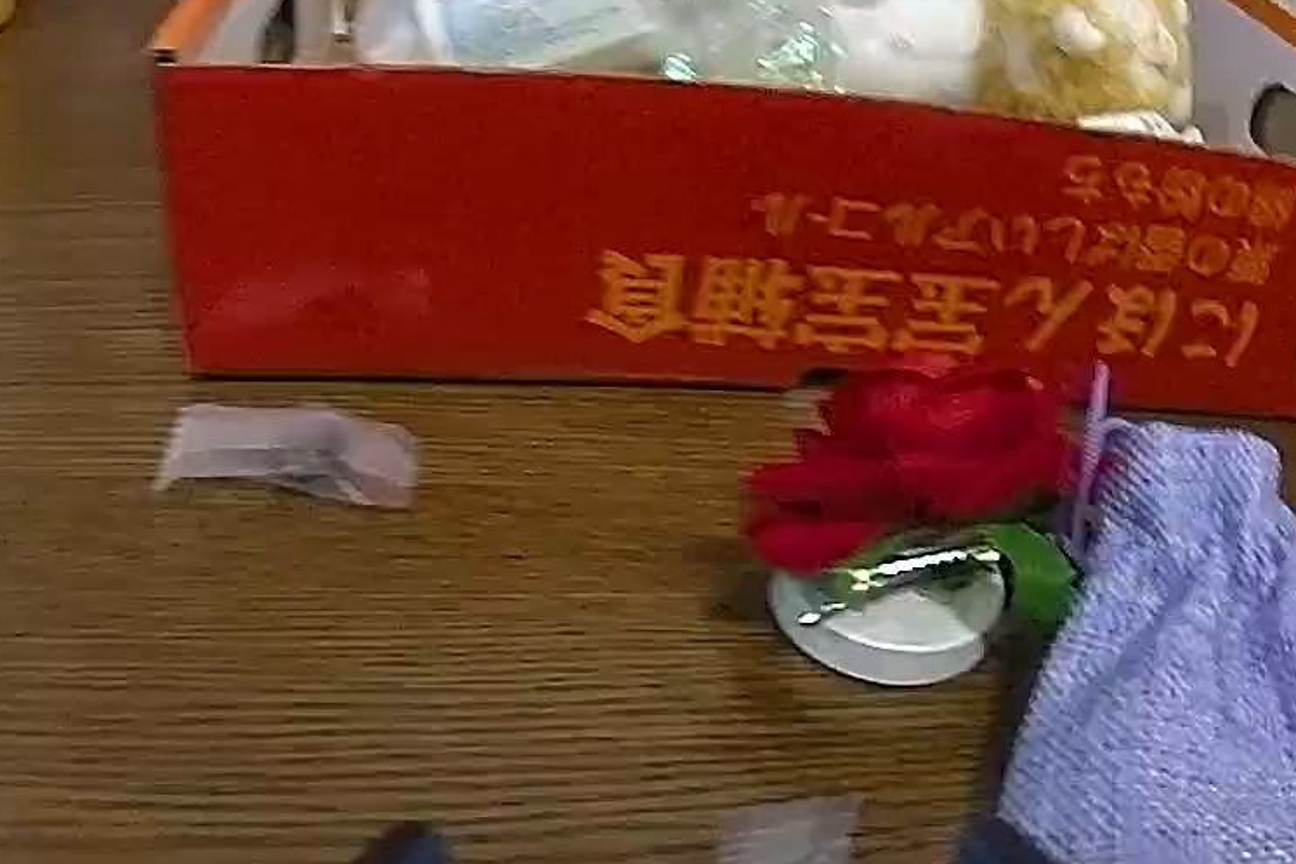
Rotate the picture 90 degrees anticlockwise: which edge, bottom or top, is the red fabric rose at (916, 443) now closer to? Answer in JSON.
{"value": "top"}
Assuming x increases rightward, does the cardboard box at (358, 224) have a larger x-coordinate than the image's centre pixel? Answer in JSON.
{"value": "no"}
